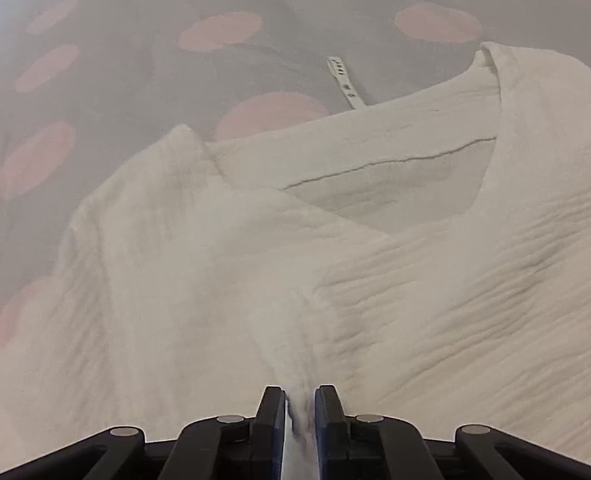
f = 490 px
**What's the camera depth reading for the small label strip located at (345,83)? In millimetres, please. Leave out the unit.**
314

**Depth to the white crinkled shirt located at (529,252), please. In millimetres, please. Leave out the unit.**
201

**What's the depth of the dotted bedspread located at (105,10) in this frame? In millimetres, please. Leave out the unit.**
461

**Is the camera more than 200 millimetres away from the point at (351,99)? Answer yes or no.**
yes

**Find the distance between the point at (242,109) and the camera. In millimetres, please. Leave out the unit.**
310

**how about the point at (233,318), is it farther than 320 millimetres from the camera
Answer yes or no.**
no

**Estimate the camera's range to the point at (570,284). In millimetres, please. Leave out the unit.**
194

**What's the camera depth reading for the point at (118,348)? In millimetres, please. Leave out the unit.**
209

